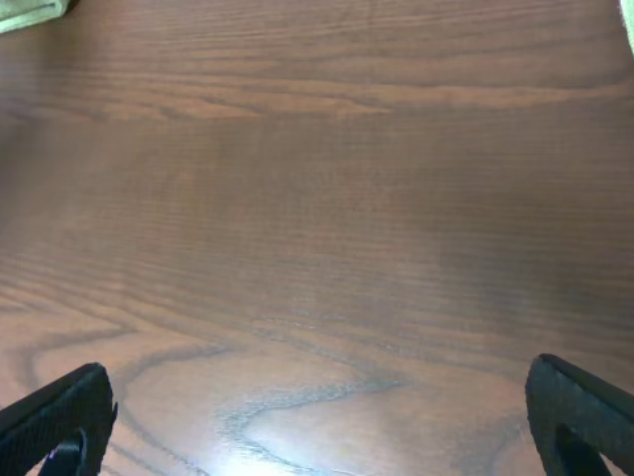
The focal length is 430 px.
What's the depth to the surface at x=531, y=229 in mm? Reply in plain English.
Close to 251 mm.

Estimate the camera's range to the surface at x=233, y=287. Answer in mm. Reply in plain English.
That's 296 mm.

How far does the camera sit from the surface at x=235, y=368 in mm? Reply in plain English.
The camera is 276 mm from the surface at x=235, y=368.

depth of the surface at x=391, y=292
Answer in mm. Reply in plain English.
It's roughly 263 mm from the lens.

